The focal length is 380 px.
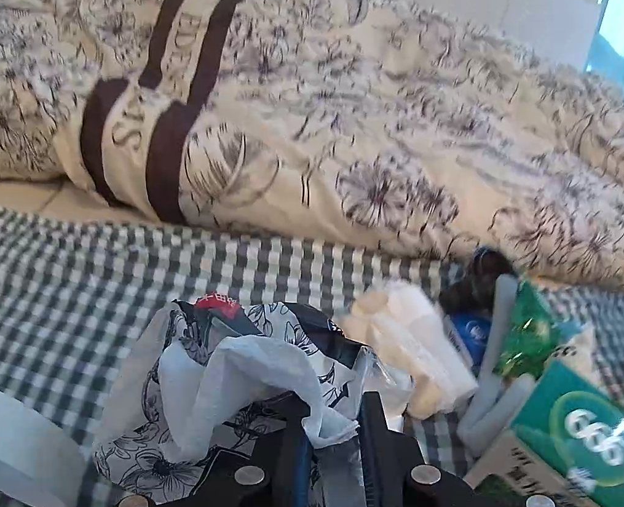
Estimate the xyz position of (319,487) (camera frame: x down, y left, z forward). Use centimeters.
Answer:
(6.9, -0.2, 9.7)

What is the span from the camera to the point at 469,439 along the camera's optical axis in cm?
21.1

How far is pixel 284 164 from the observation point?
1.108 feet

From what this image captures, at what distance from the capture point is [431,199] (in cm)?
34.7

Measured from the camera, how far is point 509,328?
0.243m

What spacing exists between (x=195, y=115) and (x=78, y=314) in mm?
223

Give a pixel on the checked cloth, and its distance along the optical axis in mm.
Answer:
(41, 317), 243 mm

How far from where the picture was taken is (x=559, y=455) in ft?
0.416

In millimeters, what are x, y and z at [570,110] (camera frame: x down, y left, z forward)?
(-264, -430, 506)

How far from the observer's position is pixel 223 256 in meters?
0.322

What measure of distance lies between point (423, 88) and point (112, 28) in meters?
0.509

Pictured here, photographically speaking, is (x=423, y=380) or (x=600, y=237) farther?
(x=600, y=237)

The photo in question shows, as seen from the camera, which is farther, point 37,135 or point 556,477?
point 37,135

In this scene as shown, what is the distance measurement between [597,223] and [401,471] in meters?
0.454

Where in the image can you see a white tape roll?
(10,452)

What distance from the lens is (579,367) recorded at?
233 millimetres

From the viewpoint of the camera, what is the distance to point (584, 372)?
0.756 feet

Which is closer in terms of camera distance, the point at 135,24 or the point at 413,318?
the point at 413,318

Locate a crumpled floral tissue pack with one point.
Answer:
(238, 378)

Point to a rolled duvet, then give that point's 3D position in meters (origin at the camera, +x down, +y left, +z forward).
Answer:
(348, 132), at (-0.135, -0.039, 0.405)

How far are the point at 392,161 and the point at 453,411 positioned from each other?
246 mm
